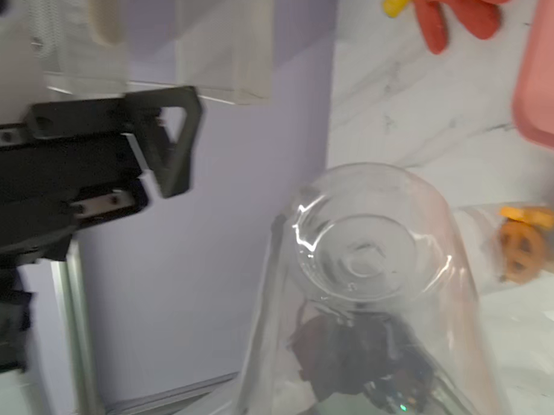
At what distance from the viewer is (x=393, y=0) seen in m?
0.478

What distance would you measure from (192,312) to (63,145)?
58.8cm

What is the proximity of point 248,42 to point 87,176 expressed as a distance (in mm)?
327

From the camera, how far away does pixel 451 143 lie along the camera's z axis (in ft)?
1.417

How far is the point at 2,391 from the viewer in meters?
0.347

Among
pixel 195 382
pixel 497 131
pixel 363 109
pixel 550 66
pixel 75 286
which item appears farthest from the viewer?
pixel 195 382

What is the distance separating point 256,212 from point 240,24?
0.336 m

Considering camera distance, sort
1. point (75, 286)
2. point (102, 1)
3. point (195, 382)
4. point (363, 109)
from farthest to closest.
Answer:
point (195, 382)
point (75, 286)
point (363, 109)
point (102, 1)

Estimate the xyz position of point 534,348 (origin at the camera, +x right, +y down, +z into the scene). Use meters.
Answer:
(0.244, 0.126, 0.335)

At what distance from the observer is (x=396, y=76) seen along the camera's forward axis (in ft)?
1.725

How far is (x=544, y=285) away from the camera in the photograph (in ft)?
1.063

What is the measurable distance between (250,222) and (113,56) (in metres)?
0.348

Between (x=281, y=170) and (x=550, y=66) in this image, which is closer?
(x=550, y=66)

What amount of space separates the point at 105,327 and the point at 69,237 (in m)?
0.556

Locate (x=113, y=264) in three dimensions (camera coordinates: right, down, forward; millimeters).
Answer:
(-253, 90, 746)

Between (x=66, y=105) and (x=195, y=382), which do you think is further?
(x=195, y=382)

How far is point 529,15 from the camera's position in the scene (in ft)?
1.086

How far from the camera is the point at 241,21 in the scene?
530 mm

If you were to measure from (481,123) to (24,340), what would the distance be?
0.426 meters

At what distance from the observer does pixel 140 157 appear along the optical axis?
0.295 metres

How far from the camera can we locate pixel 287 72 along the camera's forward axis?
28.41 inches

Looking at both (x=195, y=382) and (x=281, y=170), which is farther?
(x=195, y=382)

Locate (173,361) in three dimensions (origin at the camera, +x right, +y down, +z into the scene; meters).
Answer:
(-0.189, 0.280, 0.842)
